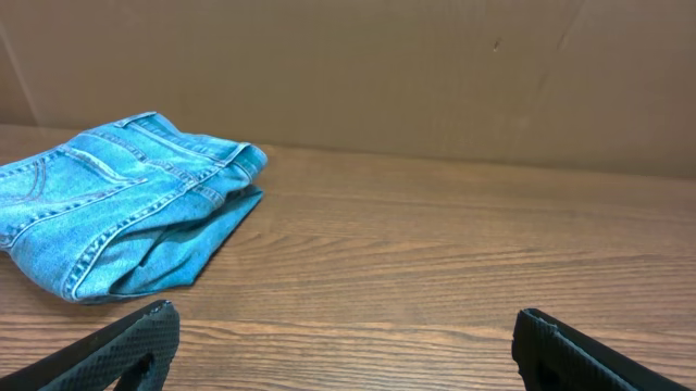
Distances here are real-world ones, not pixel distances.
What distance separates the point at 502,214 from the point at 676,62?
15.75 inches

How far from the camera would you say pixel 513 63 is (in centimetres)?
54.7

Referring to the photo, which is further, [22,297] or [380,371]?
[22,297]

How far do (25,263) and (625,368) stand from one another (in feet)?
1.209

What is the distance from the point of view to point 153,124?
1.466 feet

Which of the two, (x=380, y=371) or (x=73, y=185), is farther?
(x=73, y=185)

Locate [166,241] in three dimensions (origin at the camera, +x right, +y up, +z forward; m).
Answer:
(-0.167, -0.042, 0.322)

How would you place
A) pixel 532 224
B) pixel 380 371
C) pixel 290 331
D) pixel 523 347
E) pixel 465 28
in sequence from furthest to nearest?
1. pixel 465 28
2. pixel 532 224
3. pixel 290 331
4. pixel 380 371
5. pixel 523 347

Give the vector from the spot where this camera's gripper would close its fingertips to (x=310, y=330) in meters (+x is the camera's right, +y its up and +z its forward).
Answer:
(-0.031, -0.078, 0.197)

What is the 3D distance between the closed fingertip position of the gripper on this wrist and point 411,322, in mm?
238

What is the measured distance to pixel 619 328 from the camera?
332mm

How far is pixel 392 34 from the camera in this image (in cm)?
51.2

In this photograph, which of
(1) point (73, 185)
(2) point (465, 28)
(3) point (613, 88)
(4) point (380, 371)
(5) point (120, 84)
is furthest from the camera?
(3) point (613, 88)

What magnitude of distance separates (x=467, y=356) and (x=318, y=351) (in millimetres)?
122

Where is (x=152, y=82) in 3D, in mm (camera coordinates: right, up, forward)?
(-304, 178, 545)

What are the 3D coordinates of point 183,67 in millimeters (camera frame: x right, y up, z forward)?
(-251, 195, 533)

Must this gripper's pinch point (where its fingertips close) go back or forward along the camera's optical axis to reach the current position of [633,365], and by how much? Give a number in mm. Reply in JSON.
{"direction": "back", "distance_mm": 31}

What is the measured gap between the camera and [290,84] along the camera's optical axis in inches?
21.73

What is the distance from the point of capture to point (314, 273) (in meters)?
0.352

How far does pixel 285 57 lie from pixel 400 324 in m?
0.413

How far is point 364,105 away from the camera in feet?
1.897

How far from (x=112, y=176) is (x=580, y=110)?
0.700 m

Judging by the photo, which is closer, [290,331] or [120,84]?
[290,331]

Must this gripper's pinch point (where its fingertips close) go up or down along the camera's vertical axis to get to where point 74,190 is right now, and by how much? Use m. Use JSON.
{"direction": "up", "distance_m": 0.039}

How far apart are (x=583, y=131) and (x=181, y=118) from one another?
70.3cm

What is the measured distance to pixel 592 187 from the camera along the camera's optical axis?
612 mm

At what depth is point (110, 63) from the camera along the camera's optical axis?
1.727ft
